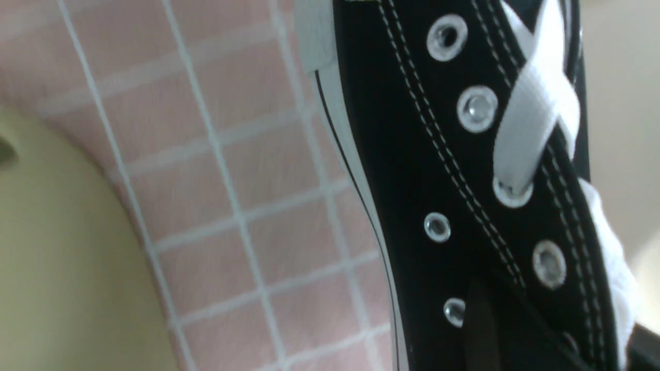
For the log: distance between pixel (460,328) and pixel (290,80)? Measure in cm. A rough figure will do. ~16 centimeters
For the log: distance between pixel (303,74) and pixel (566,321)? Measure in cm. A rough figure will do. ~18 centimeters
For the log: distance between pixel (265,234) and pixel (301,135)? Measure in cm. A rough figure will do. ~5 centimeters
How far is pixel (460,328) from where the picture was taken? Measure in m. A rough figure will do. I'd estimate 0.12 meters.
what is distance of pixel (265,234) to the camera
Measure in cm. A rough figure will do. Its depth is about 24 centimeters.
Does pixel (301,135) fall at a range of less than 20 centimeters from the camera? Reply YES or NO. NO.
